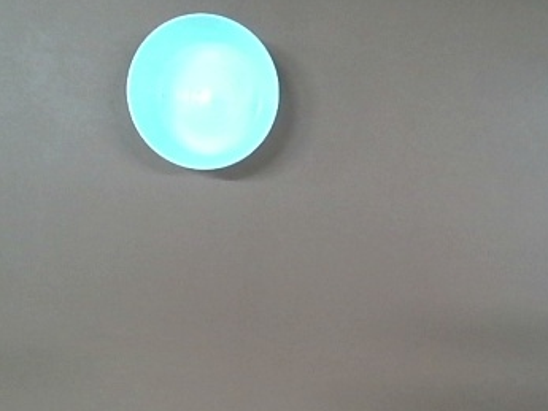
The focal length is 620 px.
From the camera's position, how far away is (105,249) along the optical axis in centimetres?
55.1

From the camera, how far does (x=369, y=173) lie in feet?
1.767

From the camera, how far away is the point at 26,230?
55.3 cm

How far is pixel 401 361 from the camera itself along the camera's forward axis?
543 mm

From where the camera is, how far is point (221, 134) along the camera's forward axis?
53.5 centimetres

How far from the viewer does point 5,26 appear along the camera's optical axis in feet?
1.793

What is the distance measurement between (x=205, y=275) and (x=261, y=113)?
14.9 centimetres

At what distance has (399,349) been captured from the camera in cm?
54.3

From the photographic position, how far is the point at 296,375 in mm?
548

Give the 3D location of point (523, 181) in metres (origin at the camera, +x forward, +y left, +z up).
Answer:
(0.533, -0.219, 0.021)

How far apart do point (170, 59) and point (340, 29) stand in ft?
0.475

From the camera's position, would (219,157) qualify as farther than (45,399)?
No

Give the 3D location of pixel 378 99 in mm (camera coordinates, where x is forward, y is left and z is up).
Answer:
(536, -91, 91)

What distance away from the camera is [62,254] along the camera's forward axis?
552mm

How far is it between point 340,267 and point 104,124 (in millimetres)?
240

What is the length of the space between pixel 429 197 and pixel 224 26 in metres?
0.223

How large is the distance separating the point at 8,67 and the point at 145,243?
188 millimetres

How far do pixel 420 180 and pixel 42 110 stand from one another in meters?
0.332

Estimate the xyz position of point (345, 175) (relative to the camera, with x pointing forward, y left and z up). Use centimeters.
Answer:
(53.9, -6.3, 2.5)
